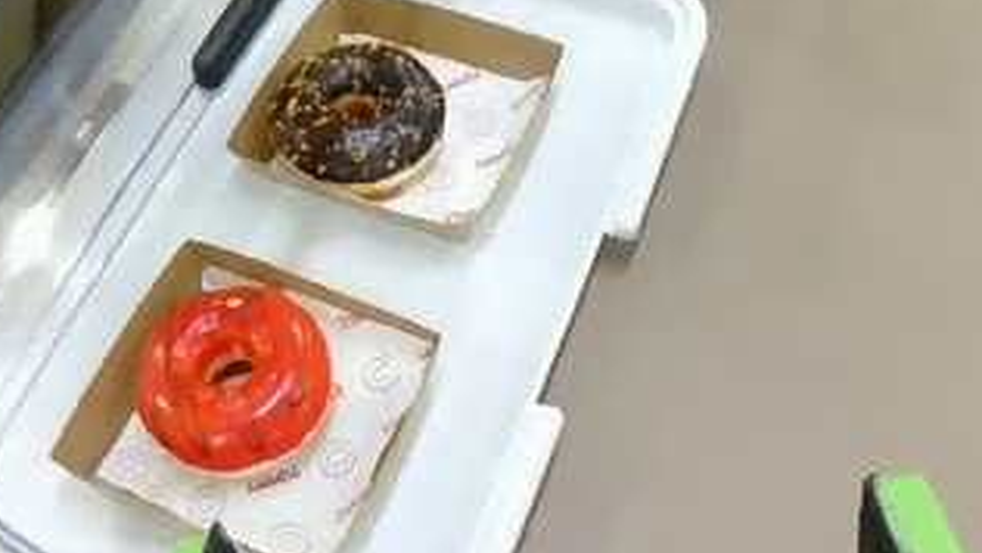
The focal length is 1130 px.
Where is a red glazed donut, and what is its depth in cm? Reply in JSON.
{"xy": [234, 383], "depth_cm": 52.4}
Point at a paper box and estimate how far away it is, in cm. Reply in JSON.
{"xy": [495, 73], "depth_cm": 62.2}
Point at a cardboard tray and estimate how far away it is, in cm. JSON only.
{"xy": [349, 10], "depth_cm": 63.7}
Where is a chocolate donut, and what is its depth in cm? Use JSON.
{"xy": [358, 119], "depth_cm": 58.7}
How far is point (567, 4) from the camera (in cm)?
64.4
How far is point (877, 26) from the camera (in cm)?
63.9
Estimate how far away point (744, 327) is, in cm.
53.4
